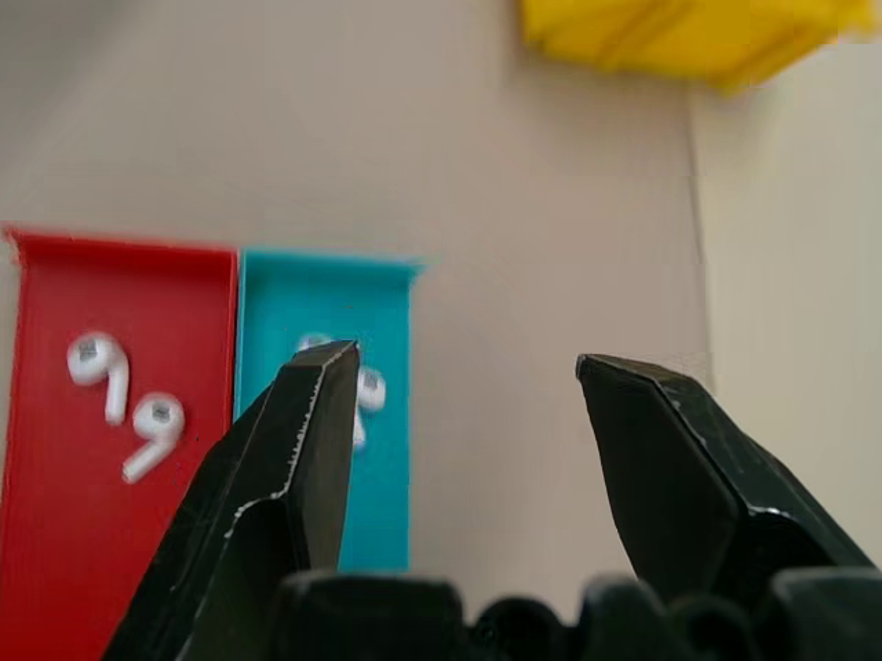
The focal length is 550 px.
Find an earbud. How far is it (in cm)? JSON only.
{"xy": [97, 357], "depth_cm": 18.8}
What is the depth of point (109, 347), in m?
0.19
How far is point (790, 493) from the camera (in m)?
0.06
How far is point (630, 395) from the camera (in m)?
0.08
